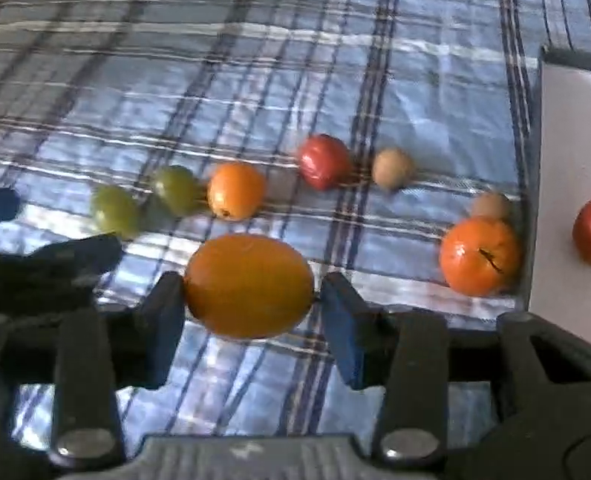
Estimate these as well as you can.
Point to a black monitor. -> Not found.
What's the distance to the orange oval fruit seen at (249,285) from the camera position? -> 13.5 cm.
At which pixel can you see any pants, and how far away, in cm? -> Not in frame.
